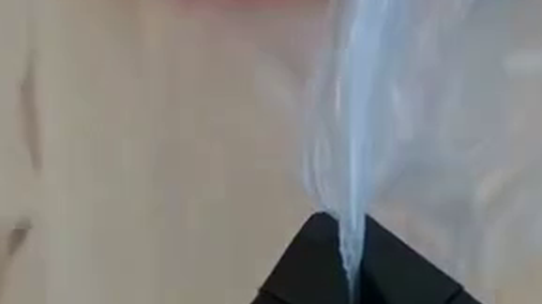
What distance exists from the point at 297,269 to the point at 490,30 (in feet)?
0.639

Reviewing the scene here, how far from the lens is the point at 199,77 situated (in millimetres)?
247

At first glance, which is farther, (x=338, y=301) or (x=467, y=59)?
(x=467, y=59)

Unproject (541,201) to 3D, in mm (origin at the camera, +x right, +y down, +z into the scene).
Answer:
(107, 20, 240)

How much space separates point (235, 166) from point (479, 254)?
0.103 m

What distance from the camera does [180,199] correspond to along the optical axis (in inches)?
9.64

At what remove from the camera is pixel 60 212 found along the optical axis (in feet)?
0.808

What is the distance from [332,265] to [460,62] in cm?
18.2

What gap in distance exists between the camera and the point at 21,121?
249 mm

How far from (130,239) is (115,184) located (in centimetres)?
2.3

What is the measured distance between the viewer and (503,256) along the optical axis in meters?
0.239

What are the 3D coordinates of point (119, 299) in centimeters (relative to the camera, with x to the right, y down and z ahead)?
(-6.0, 5.8, 24.3)

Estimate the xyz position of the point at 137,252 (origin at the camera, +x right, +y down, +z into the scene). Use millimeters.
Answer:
(-53, 40, 244)

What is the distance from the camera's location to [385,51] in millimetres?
245

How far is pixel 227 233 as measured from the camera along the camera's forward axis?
243mm

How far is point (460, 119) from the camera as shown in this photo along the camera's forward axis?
24.3cm

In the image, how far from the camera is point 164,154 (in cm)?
24.6

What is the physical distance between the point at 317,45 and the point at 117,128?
8.8 cm

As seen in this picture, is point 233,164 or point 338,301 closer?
point 338,301

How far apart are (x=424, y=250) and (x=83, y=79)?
0.504 ft
